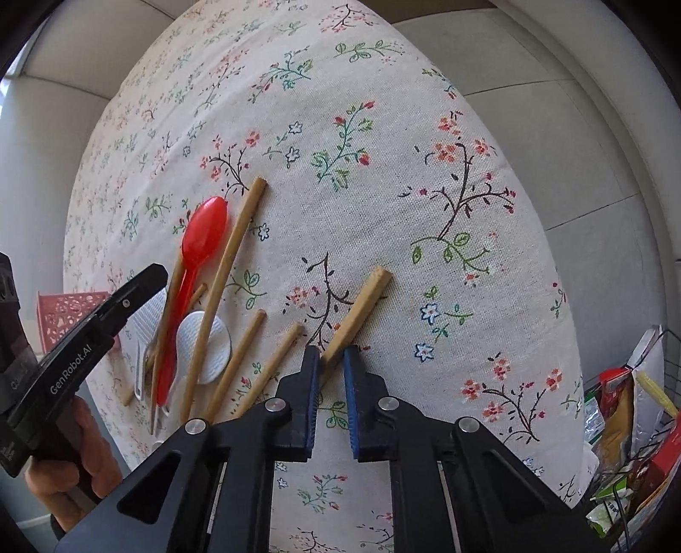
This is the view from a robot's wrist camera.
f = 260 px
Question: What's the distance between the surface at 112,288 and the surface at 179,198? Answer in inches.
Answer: Looks like 6.4 inches.

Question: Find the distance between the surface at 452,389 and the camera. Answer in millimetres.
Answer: Roughly 110 millimetres.

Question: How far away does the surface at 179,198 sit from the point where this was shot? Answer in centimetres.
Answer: 17.1 centimetres or so.

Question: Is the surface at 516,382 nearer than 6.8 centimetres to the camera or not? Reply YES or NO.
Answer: NO

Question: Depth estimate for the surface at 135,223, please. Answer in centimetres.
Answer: Depth: 19.9 centimetres.

